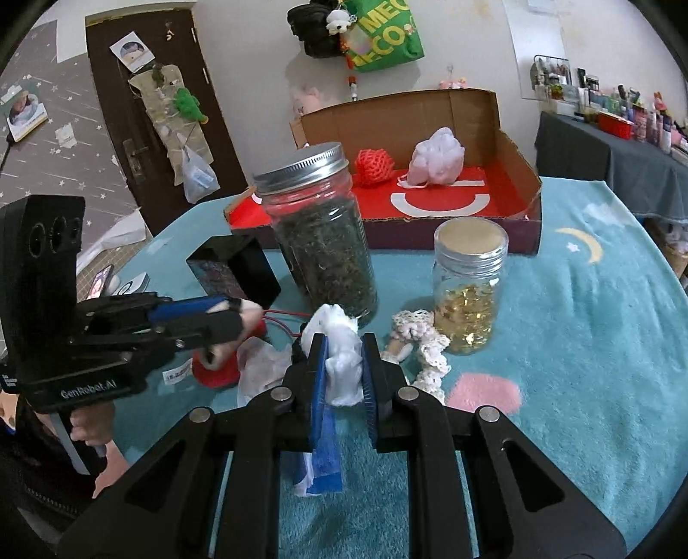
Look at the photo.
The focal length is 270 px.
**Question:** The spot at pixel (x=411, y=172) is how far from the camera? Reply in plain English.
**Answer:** Close to 370 mm.

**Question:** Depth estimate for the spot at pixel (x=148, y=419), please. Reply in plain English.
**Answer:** 158 mm, roughly.

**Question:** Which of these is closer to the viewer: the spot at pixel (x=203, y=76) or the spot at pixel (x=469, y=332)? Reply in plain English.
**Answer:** Closer: the spot at pixel (x=469, y=332)

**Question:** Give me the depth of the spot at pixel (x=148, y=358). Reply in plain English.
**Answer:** It's 95 mm away.

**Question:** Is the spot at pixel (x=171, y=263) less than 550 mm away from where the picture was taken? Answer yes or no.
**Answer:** yes

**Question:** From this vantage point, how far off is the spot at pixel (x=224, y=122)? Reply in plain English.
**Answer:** The depth is 1454 mm.

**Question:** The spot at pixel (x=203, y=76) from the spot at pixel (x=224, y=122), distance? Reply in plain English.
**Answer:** Just about 388 mm.

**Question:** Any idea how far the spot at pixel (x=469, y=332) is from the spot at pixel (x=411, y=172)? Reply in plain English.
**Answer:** About 296 mm, straight-line.

